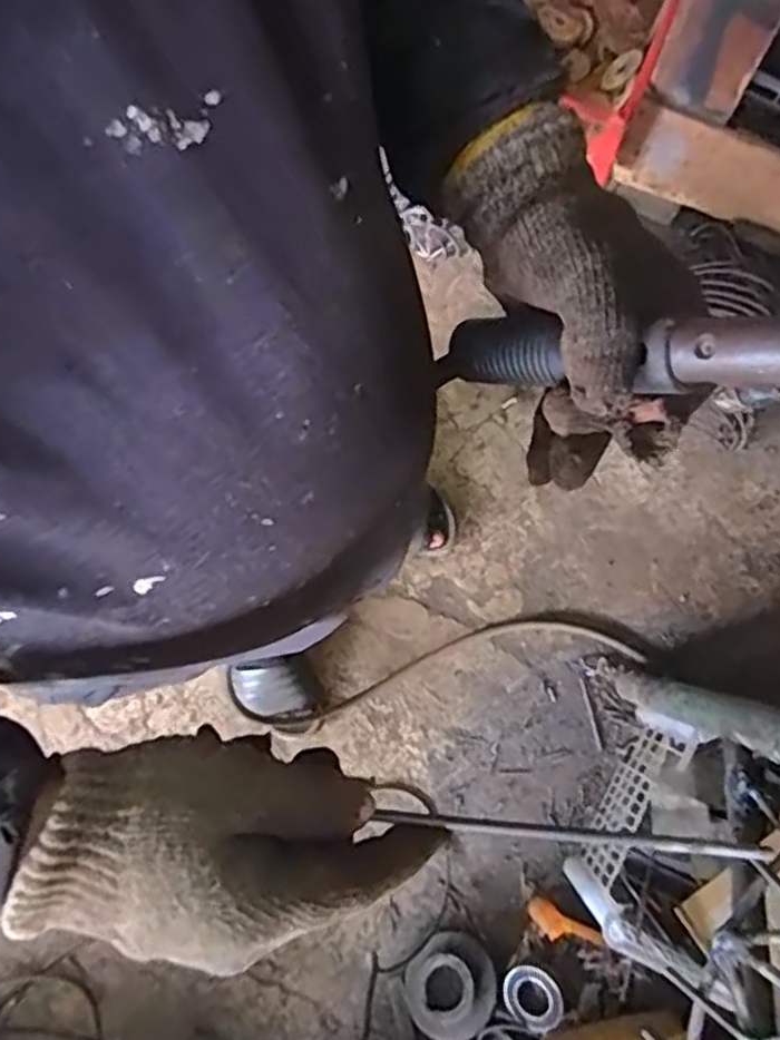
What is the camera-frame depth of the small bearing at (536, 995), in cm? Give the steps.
Edges: (532, 964), (532, 1033)
True size across the view ≈ 9.8 cm
Size in pixels = 1033 − 964 = 69 px
Focal length ≈ 790 px
Distance = focal length × true size / size in pixels = 790 × 9.8 / 69 = 112.2 cm
